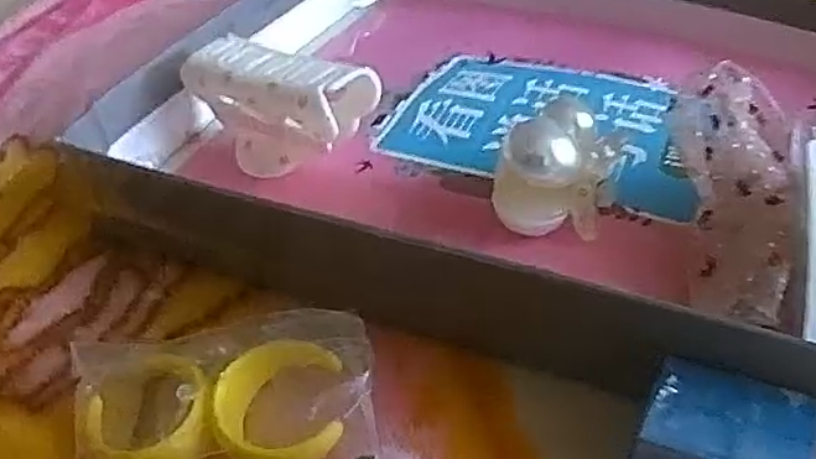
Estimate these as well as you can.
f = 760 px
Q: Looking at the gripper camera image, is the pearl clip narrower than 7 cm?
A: yes
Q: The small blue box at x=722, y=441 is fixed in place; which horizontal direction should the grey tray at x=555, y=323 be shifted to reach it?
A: right
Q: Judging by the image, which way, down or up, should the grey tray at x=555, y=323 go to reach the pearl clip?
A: up
